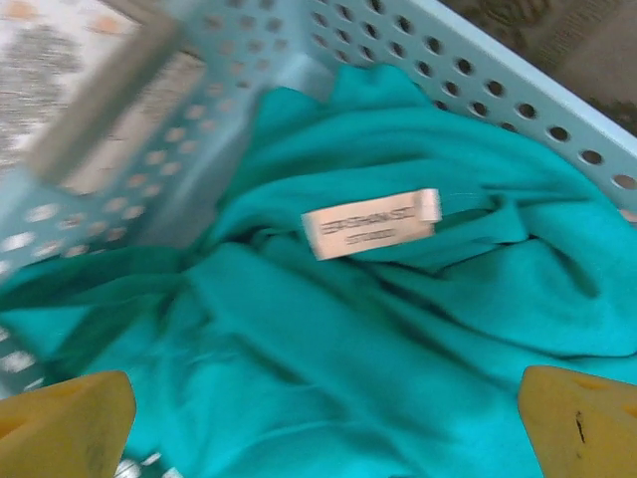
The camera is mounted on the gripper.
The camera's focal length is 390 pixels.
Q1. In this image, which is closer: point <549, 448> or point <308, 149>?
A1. point <549, 448>

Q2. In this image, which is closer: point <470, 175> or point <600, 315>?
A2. point <600, 315>

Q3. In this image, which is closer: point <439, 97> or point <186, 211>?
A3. point <439, 97>

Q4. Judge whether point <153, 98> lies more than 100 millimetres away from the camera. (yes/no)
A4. yes

